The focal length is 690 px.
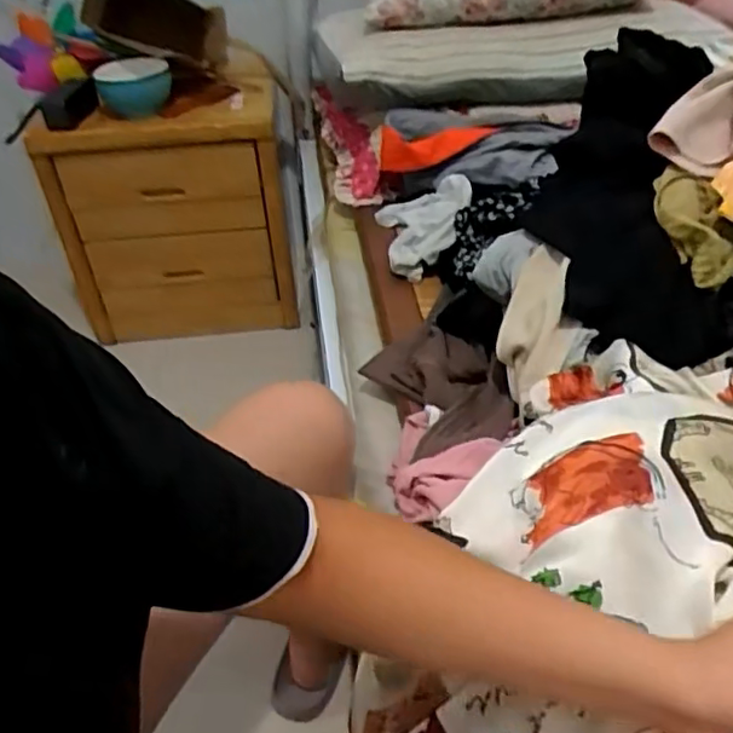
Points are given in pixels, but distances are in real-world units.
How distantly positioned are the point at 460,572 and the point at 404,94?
2.906 feet

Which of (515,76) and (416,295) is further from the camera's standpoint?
(515,76)

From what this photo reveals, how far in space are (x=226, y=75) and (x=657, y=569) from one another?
4.159 ft

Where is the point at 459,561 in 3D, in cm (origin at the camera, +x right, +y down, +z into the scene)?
(5.7, 11.9, 42.0)

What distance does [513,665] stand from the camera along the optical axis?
39.9 cm

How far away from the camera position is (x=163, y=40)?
127.4cm

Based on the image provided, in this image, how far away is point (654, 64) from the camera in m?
0.79

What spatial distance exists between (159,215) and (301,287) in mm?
437

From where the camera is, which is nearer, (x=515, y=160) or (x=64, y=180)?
(x=515, y=160)

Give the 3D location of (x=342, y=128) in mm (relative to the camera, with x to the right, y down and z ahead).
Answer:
(-44, -446, 1292)

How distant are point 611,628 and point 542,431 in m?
0.21

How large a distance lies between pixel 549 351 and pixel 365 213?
0.53m

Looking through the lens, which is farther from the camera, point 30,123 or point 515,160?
point 30,123

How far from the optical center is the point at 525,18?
44.51 inches

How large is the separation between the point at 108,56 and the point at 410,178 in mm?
681

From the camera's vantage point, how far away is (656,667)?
380mm

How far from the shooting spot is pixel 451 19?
112.5cm

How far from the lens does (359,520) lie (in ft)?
1.42

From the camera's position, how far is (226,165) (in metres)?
1.29

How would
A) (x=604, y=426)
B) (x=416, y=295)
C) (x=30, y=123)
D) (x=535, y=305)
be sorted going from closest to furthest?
(x=604, y=426), (x=535, y=305), (x=416, y=295), (x=30, y=123)

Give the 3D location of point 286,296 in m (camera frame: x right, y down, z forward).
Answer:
(-0.180, -0.155, 1.535)

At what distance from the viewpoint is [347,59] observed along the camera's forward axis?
1124mm

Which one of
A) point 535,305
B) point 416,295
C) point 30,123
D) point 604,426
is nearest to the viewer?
point 604,426
